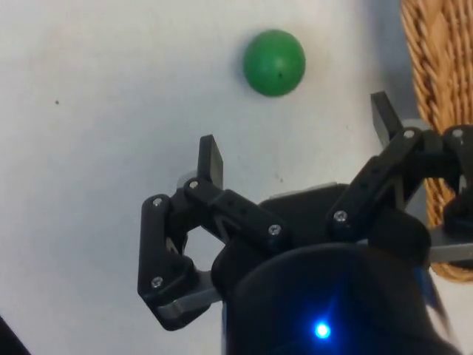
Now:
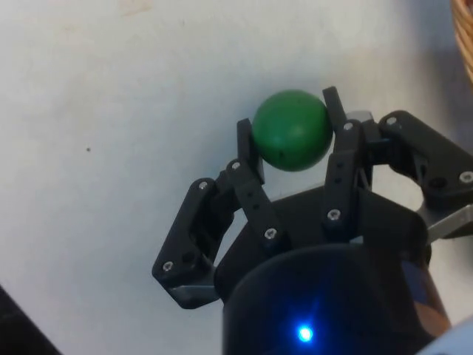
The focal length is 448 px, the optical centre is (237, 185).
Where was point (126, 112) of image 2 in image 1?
[100, 69]
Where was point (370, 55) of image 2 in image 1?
[327, 36]
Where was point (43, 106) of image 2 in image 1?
[17, 55]
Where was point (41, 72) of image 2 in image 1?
[18, 21]
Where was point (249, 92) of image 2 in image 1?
[219, 59]
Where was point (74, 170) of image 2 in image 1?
[40, 122]
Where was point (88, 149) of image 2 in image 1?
[57, 102]
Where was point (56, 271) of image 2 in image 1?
[8, 226]
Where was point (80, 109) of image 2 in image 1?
[54, 61]
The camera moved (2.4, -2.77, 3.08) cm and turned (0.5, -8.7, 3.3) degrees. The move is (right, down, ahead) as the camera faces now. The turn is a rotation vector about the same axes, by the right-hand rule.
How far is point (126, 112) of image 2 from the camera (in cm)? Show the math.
Same point in image 1: (100, 69)
Lens distortion: small
With the camera's turn undone = (100, 69) rotated by (-0.5, 8.7, -3.3) degrees = (166, 83)
Shift in x = 166 - 126 = 40 px
Pixels from centre = 166 - 237 = -71 px
Depth = (focal length * move right - pixels from centre * move ahead) / shift = (448 * 2.4 - (-71) * 3.08) / 40 = (1075.2 - (-218.68)) / 40 = 1293.88 / 40 = 32.3 cm
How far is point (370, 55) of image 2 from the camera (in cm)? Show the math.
Same point in image 1: (327, 36)
Lens distortion: small
With the camera's turn undone = (327, 36) rotated by (-0.5, 8.7, -3.3) degrees = (391, 27)
Shift in y = 27 - 55 = -28 px
Pixels from centre = 27 - 185 = -158 px
Depth = (focal length * move down - pixels from centre * move ahead) / shift = (448 * (-2.77) - (-158) * 3.08) / (-28) = (-1240.96 - (-486.64)) / (-28) = -754.32 / (-28) = 26.9 cm
